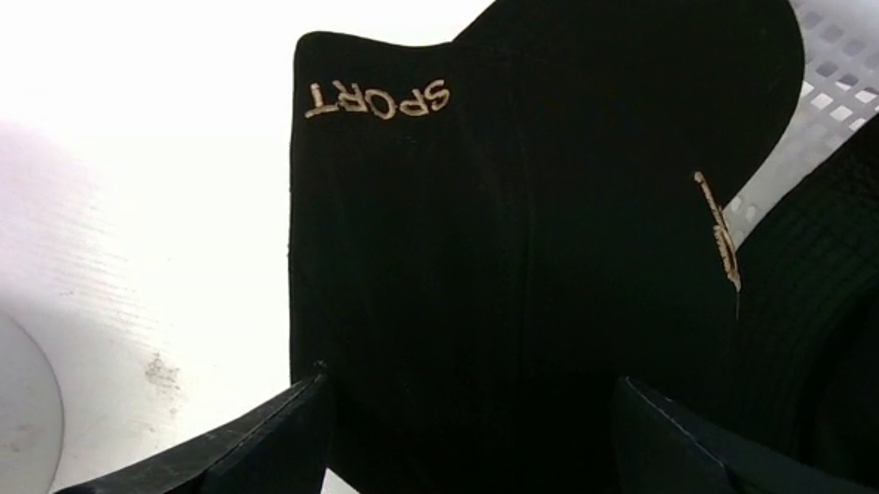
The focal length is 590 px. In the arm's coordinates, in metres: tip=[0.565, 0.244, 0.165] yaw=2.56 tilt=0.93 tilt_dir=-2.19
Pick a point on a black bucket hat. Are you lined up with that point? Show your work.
Black bucket hat: pixel (869, 291)
Spot straight below the gripper: (459, 376)
Gap right in the picture ≈ 0.168 m
Gap up in the picture ≈ 0.030 m
Picture right, in the arm's axes = (cos(yaw), sin(yaw)) = (cos(2.56), sin(2.56)) = (-0.836, 0.549)
Picture up, in the arm's axes = (-sin(yaw), cos(yaw)) = (-0.549, -0.836)
Move = gap right · picture right + gap up · picture up = 0.168 · (-0.836, 0.549) + 0.030 · (-0.549, -0.836) = (-0.157, 0.067) m
Goal = tip + move = (0.565, 0.244) + (-0.157, 0.067) = (0.408, 0.311) m
Distance to move = √((-0.157)² + 0.067²) = 0.171 m
Lined up (within 0.02 m)? 0.171 ≥ 0.02, so no
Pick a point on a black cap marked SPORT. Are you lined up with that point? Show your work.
Black cap marked SPORT: pixel (505, 247)
Spot straight below the gripper: (459, 376)
Gap right in the picture ≈ 0.012 m
Gap up in the picture ≈ 0.034 m
Picture right, in the arm's axes = (cos(yaw), sin(yaw)) = (cos(2.56), sin(2.56)) = (-0.836, 0.549)
Picture up, in the arm's axes = (-sin(yaw), cos(yaw)) = (-0.549, -0.836)
Move = gap right · picture right + gap up · picture up = 0.012 · (-0.836, 0.549) + 0.034 · (-0.549, -0.836) = (-0.029, -0.022) m
Goal = tip + move = (0.565, 0.244) + (-0.029, -0.022) = (0.536, 0.222) m
Distance to move = √((-0.029)² + (-0.022)²) = 0.036 m
Lined up (within 0.02 m)? 0.036 ≥ 0.02, so no
